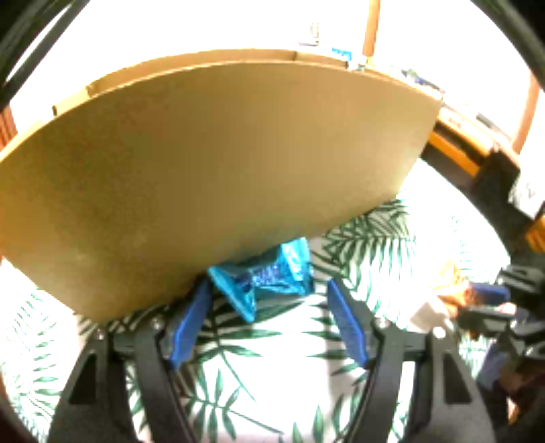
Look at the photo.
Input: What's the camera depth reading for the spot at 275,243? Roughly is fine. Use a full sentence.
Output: From the lens, the spot at 275,243 is about 133 millimeters away.
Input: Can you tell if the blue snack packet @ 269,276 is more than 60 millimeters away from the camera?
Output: yes
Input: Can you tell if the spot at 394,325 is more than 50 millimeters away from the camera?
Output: yes
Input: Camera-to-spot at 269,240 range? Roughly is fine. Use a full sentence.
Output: In this image, the depth of the spot at 269,240 is roughly 125 millimeters.
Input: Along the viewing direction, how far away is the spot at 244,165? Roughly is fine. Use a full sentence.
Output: The distance between the lens and the spot at 244,165 is 72 millimeters.
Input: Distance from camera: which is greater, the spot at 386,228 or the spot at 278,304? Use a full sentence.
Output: Depth comparison of the spot at 386,228 and the spot at 278,304: the farther is the spot at 386,228.
